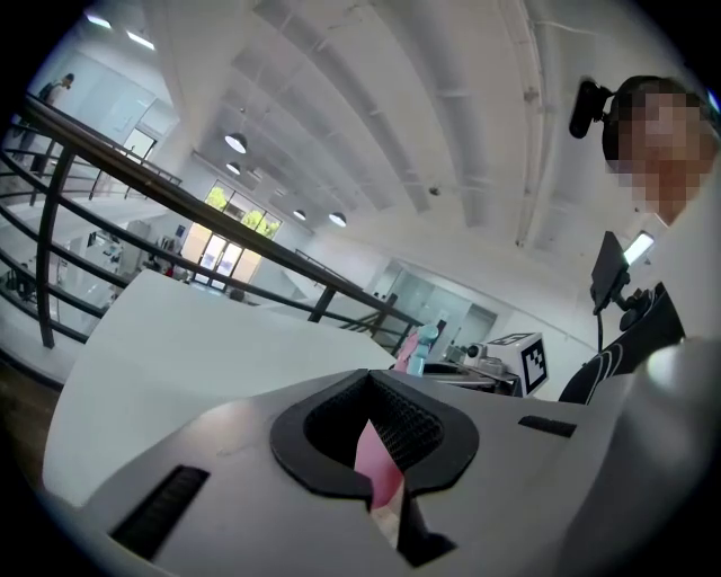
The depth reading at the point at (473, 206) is 10.8ft.
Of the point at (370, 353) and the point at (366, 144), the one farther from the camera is the point at (366, 144).
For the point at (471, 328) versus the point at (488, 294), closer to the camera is the point at (488, 294).
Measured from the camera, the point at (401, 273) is 21.8ft away.
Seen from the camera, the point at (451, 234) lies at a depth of 13.6ft.
